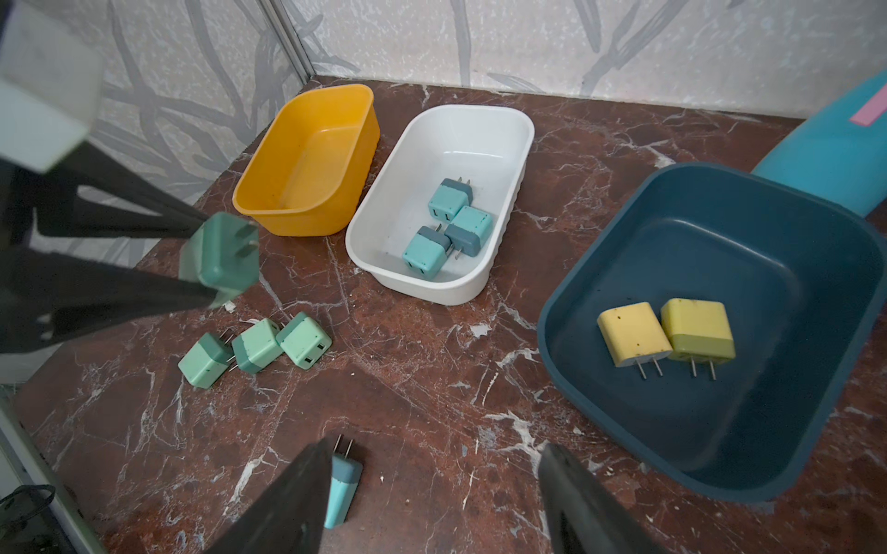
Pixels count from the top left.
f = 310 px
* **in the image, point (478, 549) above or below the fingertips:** below
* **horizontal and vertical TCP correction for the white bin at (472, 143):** 5cm right, 5cm up
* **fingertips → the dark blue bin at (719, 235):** 37cm
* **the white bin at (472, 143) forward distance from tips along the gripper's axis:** 41cm
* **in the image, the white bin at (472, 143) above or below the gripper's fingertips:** above
